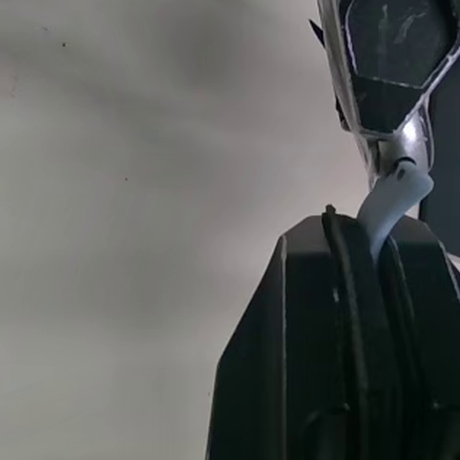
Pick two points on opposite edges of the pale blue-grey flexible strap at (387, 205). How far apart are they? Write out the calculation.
Physical size: about 1.1 cm
Opposite edges: (367, 232), (418, 168)
Size in pixels = sqrt((418 - 367)^2 + (232 - 168)^2) = 82 px
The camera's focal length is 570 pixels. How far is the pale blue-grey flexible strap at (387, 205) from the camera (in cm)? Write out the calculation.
Depth = focal length * physical size / size in pixels = 570 * 1.1 / 82 = 7.6 cm
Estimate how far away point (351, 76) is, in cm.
7.2
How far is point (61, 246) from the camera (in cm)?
13.2
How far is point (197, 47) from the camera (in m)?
0.164
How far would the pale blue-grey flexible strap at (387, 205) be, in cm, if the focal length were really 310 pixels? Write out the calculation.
Depth = focal length * physical size / size in pixels = 310 * 1.1 / 82 = 4.2 cm
